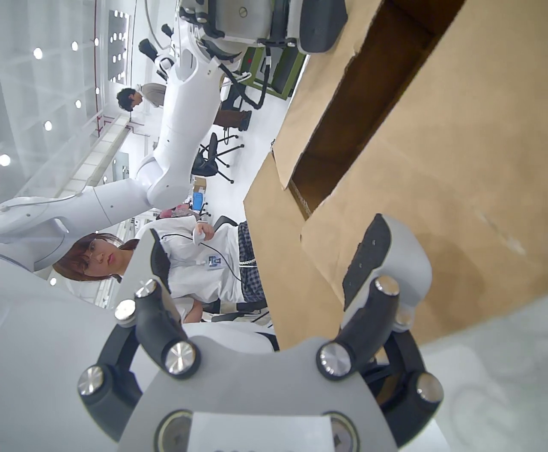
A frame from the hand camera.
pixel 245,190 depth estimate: 2.50 metres
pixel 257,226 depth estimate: 0.34 metres
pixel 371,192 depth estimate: 0.15 metres
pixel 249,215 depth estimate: 0.37 metres
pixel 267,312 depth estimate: 1.06 metres
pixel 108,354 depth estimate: 0.07 metres
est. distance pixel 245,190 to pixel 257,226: 2.20 metres
